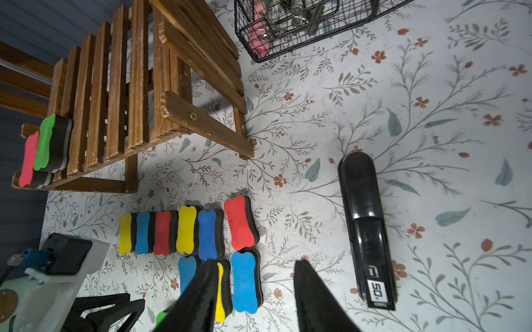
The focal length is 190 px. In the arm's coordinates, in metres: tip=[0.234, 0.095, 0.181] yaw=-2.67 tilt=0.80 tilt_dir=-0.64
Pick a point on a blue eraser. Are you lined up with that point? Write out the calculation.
Blue eraser: pixel (211, 250)
Where the gripper would land if lowered vertically: (312, 233)
Error right in the image: about -0.150 m
Error up in the image: about -0.029 m
Image right, in the arm's axes = (cos(yaw), sin(yaw)) = (cos(-2.67), sin(-2.67)) = (-0.891, -0.454)
Image up, in the arm's axes = (-sin(yaw), cos(yaw)) = (0.454, -0.891)
Move = error right * image right + error up * image up = -0.150 * (-0.891, -0.454) + (-0.029) * (0.454, -0.891) = (0.120, 0.094) m
Target = tip + move = (0.234, 0.095) + (0.120, 0.094) = (0.354, 0.189) m
Distance to move = sqrt(0.120^2 + 0.094^2) = 0.152 m
Lined up (within 0.02 m)? 0.152 >= 0.02, so no
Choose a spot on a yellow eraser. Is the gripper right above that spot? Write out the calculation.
Yellow eraser: pixel (187, 241)
Where the gripper would land if lowered vertically: (312, 233)
Error right in the image: about -0.202 m
Error up in the image: about -0.019 m
Image right, in the arm's axes = (cos(yaw), sin(yaw)) = (cos(-2.67), sin(-2.67)) = (-0.891, -0.454)
Image up, in the arm's axes = (-sin(yaw), cos(yaw)) = (0.454, -0.891)
Move = error right * image right + error up * image up = -0.202 * (-0.891, -0.454) + (-0.019) * (0.454, -0.891) = (0.171, 0.109) m
Target = tip + move = (0.234, 0.095) + (0.171, 0.109) = (0.405, 0.204) m
Distance to move = sqrt(0.171^2 + 0.109^2) = 0.203 m
Lined up (within 0.02 m)? 0.203 >= 0.02, so no
